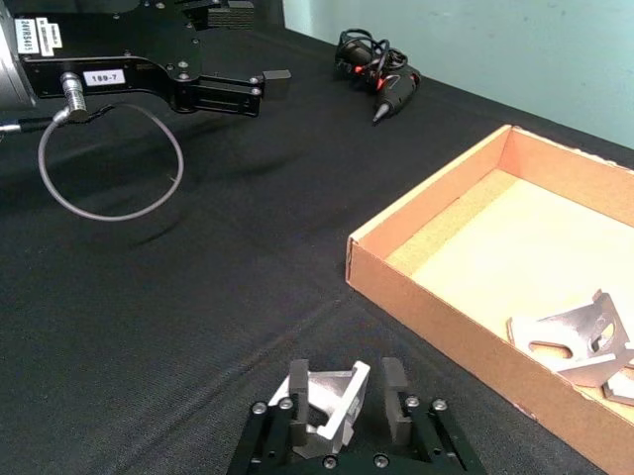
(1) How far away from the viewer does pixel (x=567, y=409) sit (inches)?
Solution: Roughly 6.7 in.
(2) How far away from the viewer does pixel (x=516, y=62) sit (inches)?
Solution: Roughly 26.7 in.
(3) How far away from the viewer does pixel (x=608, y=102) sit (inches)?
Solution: Roughly 23.8 in.
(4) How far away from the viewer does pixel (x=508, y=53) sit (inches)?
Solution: Roughly 26.8 in.
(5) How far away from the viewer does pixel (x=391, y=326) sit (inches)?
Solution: Roughly 8.9 in.
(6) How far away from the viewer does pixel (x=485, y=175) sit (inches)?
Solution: Roughly 13.3 in.
